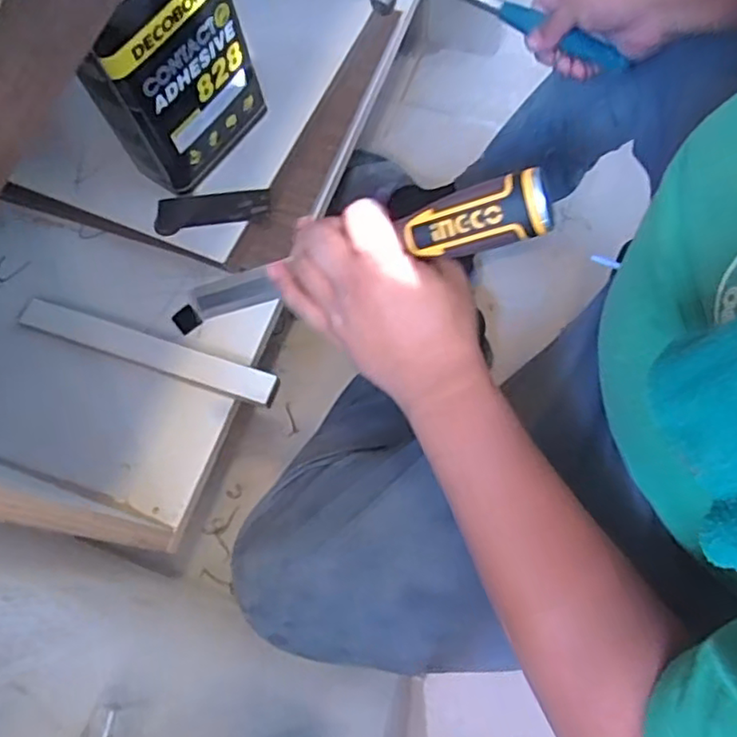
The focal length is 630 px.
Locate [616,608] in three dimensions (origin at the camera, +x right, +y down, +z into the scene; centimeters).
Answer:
(12.6, 12.1, 32.5)

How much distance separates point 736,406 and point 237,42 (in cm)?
64.9

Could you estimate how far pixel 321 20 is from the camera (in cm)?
85.4

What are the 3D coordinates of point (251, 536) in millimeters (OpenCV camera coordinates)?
(-87, 125, 478)

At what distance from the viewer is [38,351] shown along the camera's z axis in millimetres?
731

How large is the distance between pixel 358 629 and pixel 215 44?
573 millimetres

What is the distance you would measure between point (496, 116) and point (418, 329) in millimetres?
754

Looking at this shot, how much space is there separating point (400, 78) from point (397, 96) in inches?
1.18

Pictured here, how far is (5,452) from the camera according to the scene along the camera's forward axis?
69.0 centimetres

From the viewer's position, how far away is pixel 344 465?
1.647 feet

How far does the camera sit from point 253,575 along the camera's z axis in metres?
0.453

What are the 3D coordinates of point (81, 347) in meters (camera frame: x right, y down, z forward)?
(-0.333, -0.025, 0.736)

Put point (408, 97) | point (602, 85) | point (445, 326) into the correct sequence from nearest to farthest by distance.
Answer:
1. point (445, 326)
2. point (602, 85)
3. point (408, 97)

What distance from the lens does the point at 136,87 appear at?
59.5 cm

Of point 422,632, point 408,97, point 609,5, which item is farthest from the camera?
point 408,97

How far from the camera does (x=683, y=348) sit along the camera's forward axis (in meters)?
0.219

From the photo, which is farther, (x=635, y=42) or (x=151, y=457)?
(x=151, y=457)

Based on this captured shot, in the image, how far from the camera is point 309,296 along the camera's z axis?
40.4cm

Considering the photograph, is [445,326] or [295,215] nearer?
[445,326]

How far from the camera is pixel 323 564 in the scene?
43.6 centimetres

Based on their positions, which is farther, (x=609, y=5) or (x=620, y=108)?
(x=620, y=108)

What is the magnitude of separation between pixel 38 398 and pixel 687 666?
67.2 centimetres

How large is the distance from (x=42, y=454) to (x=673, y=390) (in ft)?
2.186
